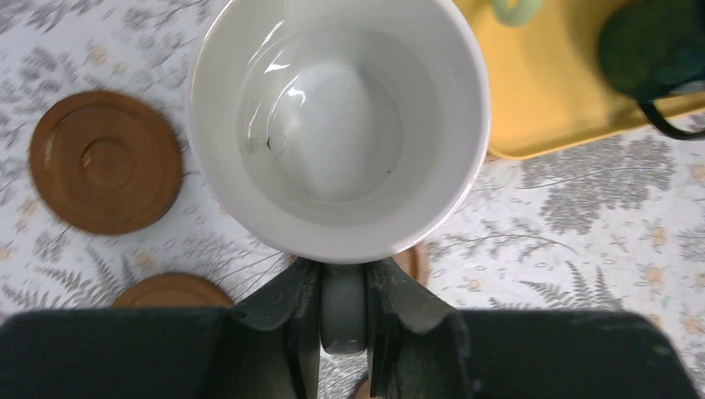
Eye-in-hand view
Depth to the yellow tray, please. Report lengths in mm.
286 mm
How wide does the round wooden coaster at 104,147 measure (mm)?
111 mm
